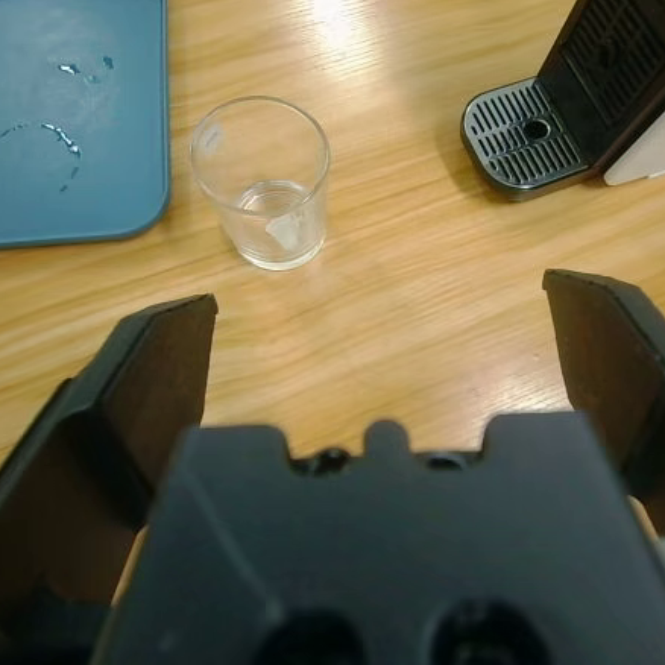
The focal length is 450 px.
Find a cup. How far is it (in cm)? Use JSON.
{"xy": [260, 149], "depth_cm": 30.9}
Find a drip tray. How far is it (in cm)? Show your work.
Pixel: (520, 141)
Edges: (491, 92), (546, 190)
Size in the image = sqrt((546 - 491)**2 + (190 - 92)**2) = 112 px
Real size ~ 8.4 cm
Distance = focal length * real size / size in the image = 450 * 8.4 / 112 = 33.8 cm
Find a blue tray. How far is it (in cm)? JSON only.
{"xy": [40, 141], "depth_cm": 31.2}
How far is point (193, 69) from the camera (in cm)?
34.3
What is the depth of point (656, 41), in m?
0.240
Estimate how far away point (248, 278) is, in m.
0.304
